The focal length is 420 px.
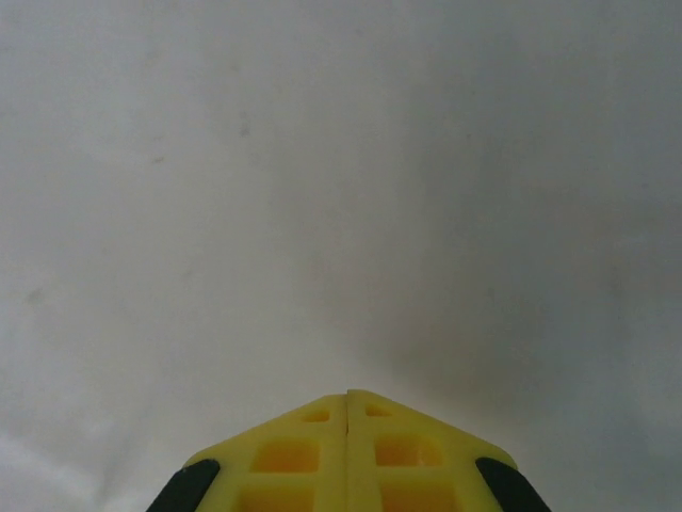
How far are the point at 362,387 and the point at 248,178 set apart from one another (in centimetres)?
6.6

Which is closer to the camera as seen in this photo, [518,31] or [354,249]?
[518,31]

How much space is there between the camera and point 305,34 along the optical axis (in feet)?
0.311

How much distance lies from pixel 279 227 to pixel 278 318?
0.027 m

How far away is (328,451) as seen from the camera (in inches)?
2.64

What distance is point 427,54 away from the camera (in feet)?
0.286

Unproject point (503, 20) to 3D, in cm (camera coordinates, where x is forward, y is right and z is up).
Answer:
(8.1, 3.2, 4.6)

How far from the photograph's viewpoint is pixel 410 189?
0.097 metres

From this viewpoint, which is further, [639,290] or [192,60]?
[192,60]

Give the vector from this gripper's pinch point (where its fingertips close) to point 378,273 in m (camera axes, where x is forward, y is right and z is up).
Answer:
(0.012, 0.008, 0.031)

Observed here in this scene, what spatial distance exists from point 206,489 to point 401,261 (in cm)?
6.4

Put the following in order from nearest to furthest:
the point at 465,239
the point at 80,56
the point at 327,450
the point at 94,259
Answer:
the point at 327,450 < the point at 465,239 < the point at 80,56 < the point at 94,259

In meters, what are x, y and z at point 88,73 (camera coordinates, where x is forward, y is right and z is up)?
(0.119, -0.073, 0.053)

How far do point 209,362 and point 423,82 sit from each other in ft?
0.345

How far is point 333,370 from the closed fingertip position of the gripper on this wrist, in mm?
26

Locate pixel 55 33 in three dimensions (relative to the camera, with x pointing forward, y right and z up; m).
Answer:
(0.119, -0.083, 0.064)

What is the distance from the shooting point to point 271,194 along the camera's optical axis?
0.110 meters

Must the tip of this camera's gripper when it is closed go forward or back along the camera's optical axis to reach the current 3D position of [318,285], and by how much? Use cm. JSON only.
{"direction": "forward", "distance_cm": 1.9}

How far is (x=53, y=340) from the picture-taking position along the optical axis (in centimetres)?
16.2

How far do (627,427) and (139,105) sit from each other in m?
0.149

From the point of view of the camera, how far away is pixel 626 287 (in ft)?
0.285

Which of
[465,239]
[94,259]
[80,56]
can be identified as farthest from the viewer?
[94,259]

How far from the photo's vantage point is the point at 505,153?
0.287ft

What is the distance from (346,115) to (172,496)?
0.265 ft

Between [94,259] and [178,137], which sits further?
[94,259]

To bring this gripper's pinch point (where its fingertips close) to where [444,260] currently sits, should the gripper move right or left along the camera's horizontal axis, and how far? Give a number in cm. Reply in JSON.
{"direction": "right", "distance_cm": 2.3}

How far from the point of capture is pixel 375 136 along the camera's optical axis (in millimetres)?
96
